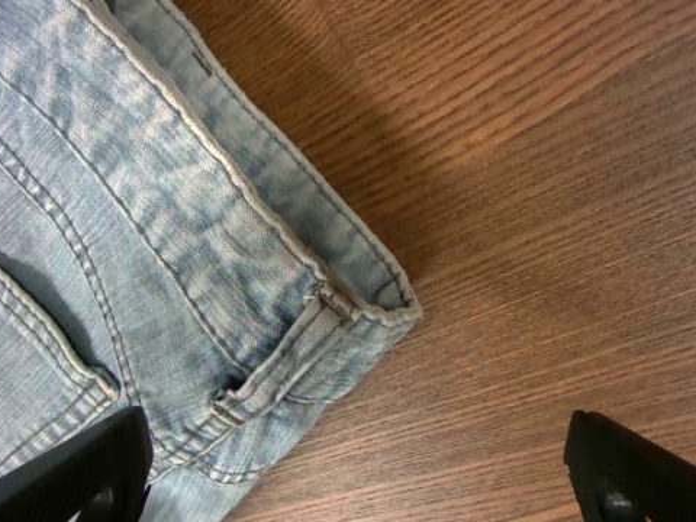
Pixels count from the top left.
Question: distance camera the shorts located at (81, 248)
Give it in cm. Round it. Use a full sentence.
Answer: From where the picture was taken, the shorts located at (81, 248) is about 16 centimeters away.

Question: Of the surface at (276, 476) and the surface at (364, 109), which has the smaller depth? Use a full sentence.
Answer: Comparing how far the surface at (276, 476) and the surface at (364, 109) are from the camera, the nearer is the surface at (364, 109).

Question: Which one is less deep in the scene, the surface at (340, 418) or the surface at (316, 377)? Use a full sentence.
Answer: Out of the surface at (340, 418) and the surface at (316, 377), closest to the camera is the surface at (316, 377).

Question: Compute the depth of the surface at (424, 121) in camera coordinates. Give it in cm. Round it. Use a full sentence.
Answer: From where the picture was taken, the surface at (424, 121) is about 15 centimeters away.

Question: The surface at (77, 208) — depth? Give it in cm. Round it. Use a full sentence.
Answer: The distance from the camera to the surface at (77, 208) is 16 centimeters.

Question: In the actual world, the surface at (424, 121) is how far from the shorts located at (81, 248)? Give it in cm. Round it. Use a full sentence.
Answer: The surface at (424, 121) and the shorts located at (81, 248) are 12 centimeters apart.

